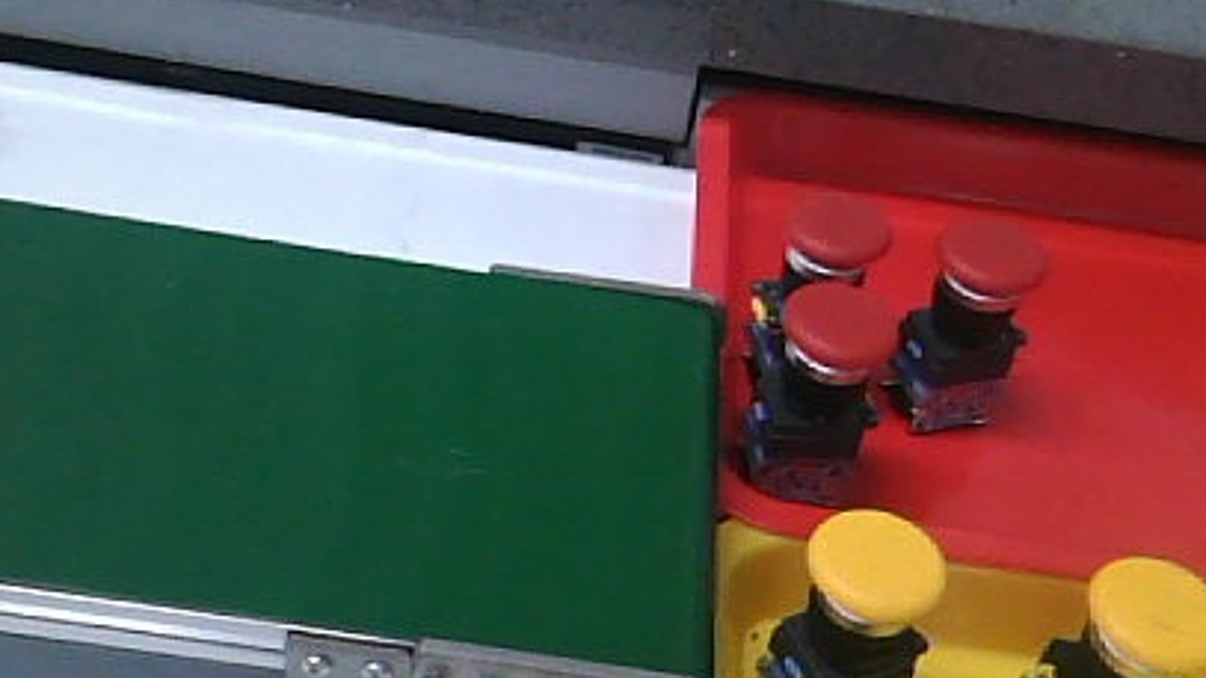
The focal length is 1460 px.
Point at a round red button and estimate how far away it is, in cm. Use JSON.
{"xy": [837, 327], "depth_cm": 46.0}
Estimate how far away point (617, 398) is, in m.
0.44
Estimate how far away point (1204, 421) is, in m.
0.56
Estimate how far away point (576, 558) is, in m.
0.40
